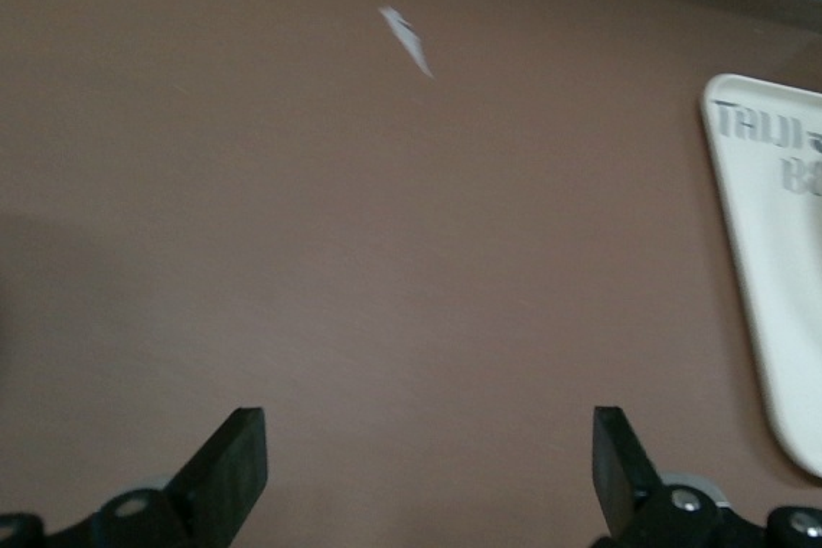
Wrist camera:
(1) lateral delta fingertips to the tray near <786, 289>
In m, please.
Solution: 0.206 m to the right.
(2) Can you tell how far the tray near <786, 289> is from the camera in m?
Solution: The tray near <786, 289> sits about 0.339 m away.
